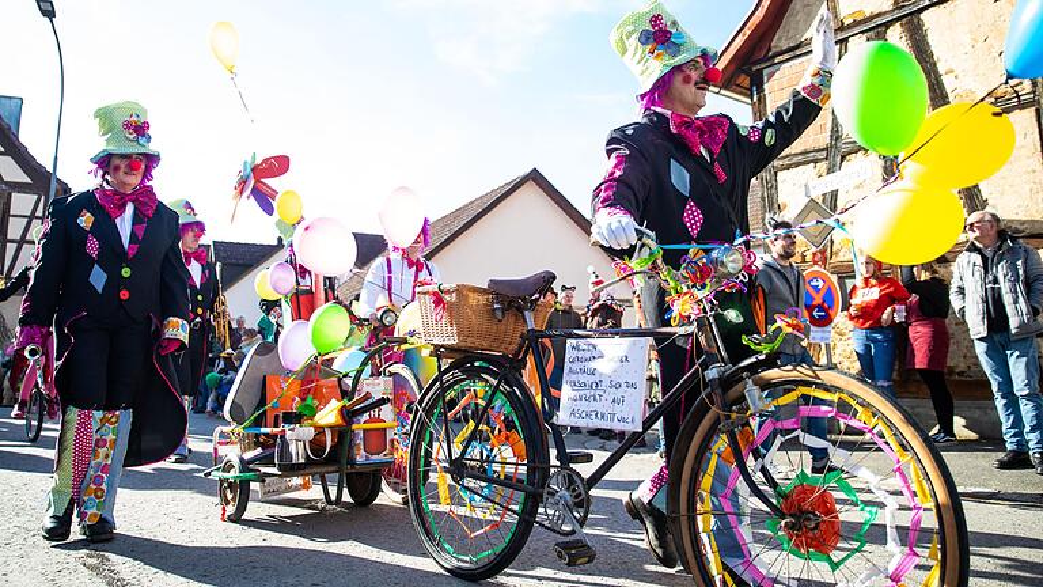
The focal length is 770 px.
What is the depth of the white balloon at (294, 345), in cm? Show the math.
Edge pixels: (296, 320), (296, 371)
Real span ~ 31.8 cm
Span in pixels = 371 - 320 = 51 px
Distance from the camera = focal length * real span / span in pixels = 770 * 31.8 / 51 = 480.1 cm
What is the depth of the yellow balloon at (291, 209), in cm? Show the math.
Edge pixels: (289, 189), (289, 224)
Real span ~ 29.1 cm
Span in pixels = 224 - 189 = 35 px
Distance from the camera = focal length * real span / span in pixels = 770 * 29.1 / 35 = 640.2 cm
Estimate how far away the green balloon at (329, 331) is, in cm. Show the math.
Edge pixels: (327, 302), (327, 354)
Real span ~ 30.4 cm
Span in pixels = 354 - 302 = 52 px
Distance from the camera = focal length * real span / span in pixels = 770 * 30.4 / 52 = 450.2 cm
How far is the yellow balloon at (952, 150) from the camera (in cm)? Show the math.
Edge pixels: (901, 154), (1012, 153)
Real span ~ 37.7 cm
Span in pixels = sqrt((1012 - 901)**2 + (154 - 153)**2) = 111 px
Distance from the camera = focal length * real span / span in pixels = 770 * 37.7 / 111 = 261.5 cm
